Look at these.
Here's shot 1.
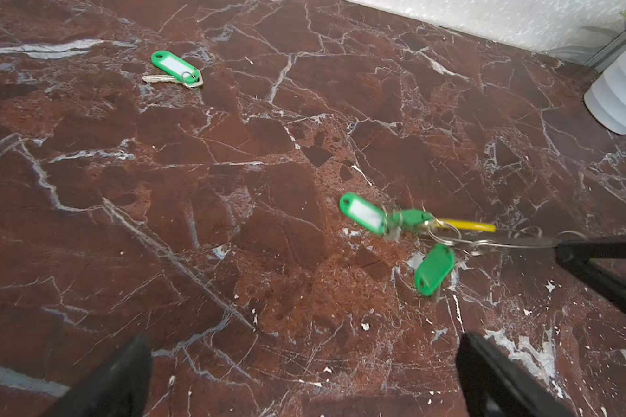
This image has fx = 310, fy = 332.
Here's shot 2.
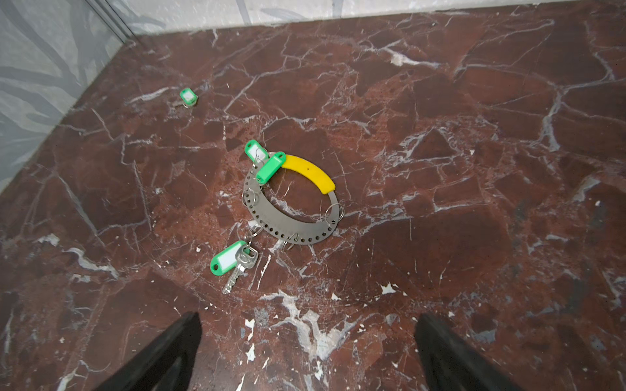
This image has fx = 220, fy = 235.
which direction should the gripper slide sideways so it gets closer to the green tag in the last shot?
left

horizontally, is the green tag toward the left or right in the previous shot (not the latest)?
right

